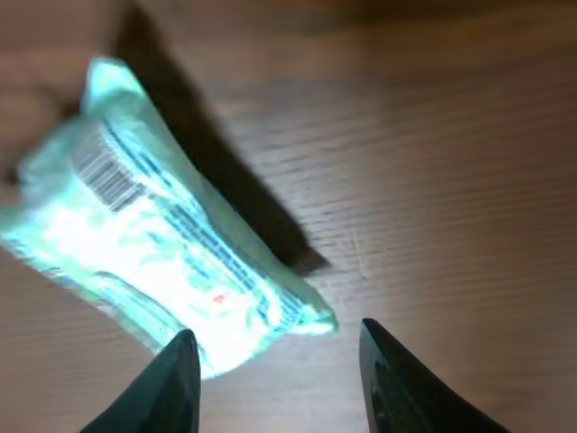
- closer to camera: the packet at (153,251) or pixel (18,295)? Answer in a sentence.
- Between the packet at (153,251) and pixel (18,295), the one more in the foreground is the packet at (153,251).
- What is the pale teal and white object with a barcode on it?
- It looks like a small plastic packet.
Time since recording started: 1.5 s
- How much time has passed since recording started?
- 1.5 s
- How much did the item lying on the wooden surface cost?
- The photo can't show what it cost, so I can't tell.
- how far is it pixel (244,315) to the packet at (153,251)
Answer in a sentence.
- A string stretched from pixel (244,315) to the packet at (153,251) would measure 4 cm.
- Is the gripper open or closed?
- It is open.
